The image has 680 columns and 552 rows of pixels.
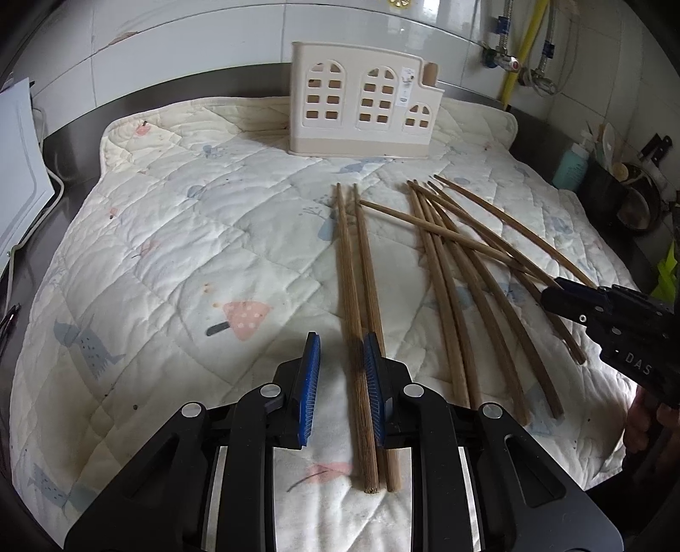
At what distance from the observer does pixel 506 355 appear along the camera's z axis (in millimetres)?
132

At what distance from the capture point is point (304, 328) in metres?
0.139

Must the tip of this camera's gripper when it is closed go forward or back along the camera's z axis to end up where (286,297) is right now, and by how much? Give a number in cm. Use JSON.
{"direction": "forward", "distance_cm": 2.0}

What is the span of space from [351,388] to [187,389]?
0.271 ft

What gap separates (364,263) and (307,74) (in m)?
0.216

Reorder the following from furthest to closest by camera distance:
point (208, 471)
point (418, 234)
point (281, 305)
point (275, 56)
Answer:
point (275, 56), point (418, 234), point (281, 305), point (208, 471)

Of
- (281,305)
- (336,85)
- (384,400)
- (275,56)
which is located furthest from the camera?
(275,56)

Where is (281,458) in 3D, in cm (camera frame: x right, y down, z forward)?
(-2.7, 8.1, 9.2)

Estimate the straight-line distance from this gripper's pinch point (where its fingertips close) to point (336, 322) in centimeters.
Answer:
1.5

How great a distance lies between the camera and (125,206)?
0.201 meters

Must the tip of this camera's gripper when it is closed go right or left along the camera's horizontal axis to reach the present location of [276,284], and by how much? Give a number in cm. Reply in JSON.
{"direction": "left", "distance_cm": 4.0}

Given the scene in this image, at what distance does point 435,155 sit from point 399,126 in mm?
93

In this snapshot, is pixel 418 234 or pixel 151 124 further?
pixel 151 124

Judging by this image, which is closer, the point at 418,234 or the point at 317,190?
the point at 418,234

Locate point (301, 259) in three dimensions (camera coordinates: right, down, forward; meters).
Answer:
(-0.027, -0.010, 0.172)

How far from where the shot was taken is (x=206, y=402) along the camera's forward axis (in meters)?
0.103

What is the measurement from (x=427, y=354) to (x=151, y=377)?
0.152 meters

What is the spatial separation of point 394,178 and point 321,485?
278 millimetres

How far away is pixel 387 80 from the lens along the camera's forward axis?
23.2 cm

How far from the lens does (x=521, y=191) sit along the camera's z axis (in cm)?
31.4

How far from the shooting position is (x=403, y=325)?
0.146 metres

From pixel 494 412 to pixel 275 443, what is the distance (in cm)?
6.5

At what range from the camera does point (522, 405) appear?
11.0cm

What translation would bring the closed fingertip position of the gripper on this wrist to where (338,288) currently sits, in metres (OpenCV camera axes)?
(-0.002, -0.026, 0.028)

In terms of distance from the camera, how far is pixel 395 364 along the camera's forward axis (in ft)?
0.305

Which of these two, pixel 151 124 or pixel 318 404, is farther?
pixel 151 124

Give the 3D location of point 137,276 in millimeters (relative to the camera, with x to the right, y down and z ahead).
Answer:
(-147, 1, 146)
